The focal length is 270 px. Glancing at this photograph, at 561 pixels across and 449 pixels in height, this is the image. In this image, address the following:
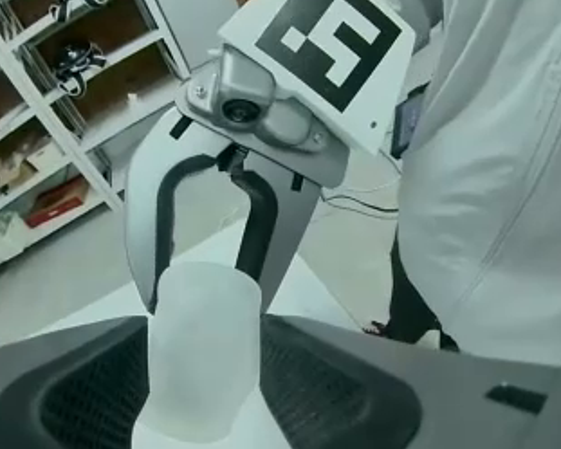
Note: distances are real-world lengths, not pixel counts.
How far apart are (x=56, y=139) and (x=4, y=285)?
1528 millimetres

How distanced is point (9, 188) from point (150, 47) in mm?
1753

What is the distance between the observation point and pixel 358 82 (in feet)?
0.419

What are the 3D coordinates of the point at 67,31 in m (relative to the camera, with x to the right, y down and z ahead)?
(-1.662, -1.577, 1.453)

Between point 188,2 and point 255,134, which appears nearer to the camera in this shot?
point 255,134

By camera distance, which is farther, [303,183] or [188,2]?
[188,2]

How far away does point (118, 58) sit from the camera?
140.4cm

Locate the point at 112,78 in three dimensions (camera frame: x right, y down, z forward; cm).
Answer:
(-145.9, -131.4, 193.4)

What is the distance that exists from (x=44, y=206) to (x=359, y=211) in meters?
2.538

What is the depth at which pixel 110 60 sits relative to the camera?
137.9cm

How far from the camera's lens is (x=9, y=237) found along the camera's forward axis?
1565 millimetres

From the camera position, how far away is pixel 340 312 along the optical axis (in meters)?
0.435

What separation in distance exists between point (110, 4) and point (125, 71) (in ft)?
2.012

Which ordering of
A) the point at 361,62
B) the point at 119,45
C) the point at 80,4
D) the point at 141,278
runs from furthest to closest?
1. the point at 119,45
2. the point at 80,4
3. the point at 141,278
4. the point at 361,62

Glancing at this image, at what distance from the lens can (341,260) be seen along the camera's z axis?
1.512 metres

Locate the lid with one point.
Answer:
[204,343]

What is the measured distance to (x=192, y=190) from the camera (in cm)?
214.4

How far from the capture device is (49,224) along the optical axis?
1845mm
